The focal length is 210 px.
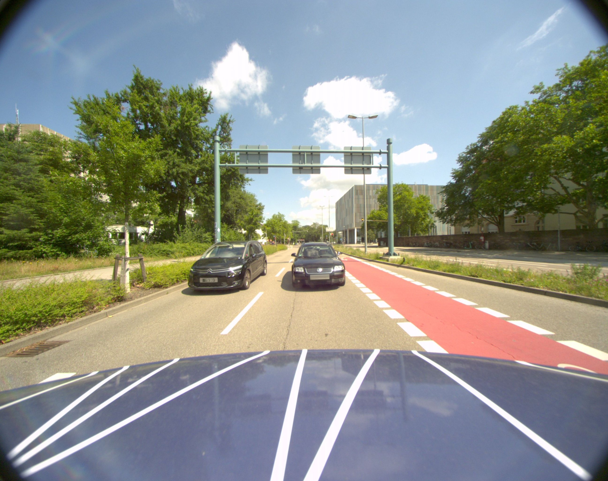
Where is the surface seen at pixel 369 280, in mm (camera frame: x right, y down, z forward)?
(2577, 1513, 8560)

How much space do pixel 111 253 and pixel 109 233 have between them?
5.37ft

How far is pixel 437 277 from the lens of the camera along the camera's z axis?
326 inches

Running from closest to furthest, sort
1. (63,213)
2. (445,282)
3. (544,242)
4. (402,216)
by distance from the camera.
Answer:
(445,282), (63,213), (544,242), (402,216)

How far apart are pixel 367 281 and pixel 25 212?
17936 mm

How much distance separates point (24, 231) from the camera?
1194cm

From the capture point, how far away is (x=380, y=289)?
6.91m

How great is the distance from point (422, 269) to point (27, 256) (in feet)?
66.9

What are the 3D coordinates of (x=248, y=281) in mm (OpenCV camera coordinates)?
(-1876, 1285, 7119)

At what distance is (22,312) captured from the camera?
12.1 ft

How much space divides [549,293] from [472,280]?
194cm

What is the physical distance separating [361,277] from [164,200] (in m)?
21.7

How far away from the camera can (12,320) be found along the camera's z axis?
11.5 ft

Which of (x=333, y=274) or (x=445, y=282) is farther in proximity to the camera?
(x=445, y=282)

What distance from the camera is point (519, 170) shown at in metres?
22.3

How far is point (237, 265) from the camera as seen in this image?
6.69 metres

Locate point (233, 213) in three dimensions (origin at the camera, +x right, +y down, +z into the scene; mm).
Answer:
(-11592, -4812, 34494)

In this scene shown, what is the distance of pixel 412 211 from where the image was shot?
4712cm

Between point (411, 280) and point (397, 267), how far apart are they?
2955 mm

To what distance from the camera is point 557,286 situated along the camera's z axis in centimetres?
560

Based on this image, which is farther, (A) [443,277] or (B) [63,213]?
(B) [63,213]

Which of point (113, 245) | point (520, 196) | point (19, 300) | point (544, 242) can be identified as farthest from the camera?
point (544, 242)

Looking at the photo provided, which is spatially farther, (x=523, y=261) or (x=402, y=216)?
(x=402, y=216)
